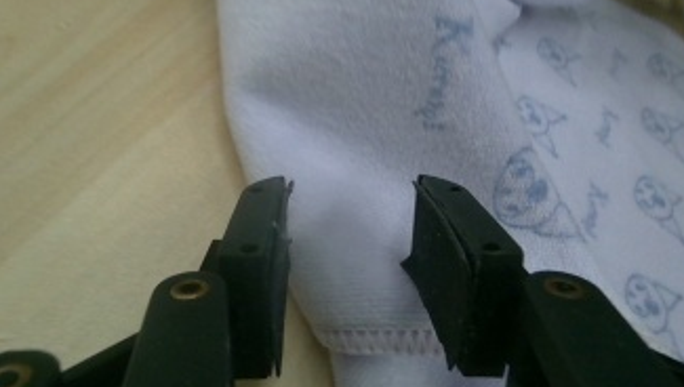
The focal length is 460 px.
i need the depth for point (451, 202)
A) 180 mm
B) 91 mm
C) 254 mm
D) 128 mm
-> B) 91 mm
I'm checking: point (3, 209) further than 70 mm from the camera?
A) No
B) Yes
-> B) Yes
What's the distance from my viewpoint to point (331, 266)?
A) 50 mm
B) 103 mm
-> B) 103 mm
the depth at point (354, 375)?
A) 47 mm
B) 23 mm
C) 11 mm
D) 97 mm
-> D) 97 mm
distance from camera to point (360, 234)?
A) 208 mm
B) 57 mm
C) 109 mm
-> C) 109 mm
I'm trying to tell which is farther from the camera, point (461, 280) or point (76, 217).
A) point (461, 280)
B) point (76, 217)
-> B) point (76, 217)
